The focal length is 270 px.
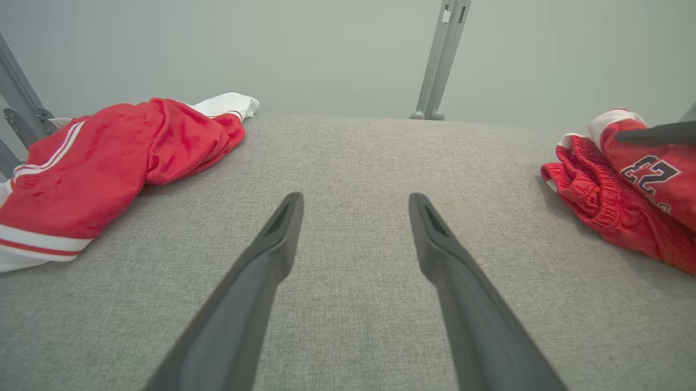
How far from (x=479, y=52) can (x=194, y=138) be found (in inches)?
26.80

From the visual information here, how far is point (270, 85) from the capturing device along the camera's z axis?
629 millimetres

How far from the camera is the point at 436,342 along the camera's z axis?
158 millimetres

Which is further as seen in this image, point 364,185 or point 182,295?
point 364,185

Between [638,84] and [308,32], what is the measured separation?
0.990m

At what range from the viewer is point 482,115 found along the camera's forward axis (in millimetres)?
775

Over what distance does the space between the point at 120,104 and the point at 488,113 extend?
837 mm

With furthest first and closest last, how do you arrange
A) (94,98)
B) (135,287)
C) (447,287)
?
(94,98) > (135,287) > (447,287)

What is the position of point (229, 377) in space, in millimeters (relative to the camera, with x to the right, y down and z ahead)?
(-25, 41, 55)

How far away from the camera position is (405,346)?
6.11 inches

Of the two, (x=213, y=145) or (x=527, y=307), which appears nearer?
(x=527, y=307)

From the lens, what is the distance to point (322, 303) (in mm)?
171

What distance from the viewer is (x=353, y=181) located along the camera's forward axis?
262 millimetres

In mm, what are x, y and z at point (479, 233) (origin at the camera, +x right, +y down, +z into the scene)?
(111, 39, 222)

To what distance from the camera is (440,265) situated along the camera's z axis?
0.080m

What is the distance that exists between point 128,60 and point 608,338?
81.8 centimetres

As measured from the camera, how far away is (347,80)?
25.62 inches
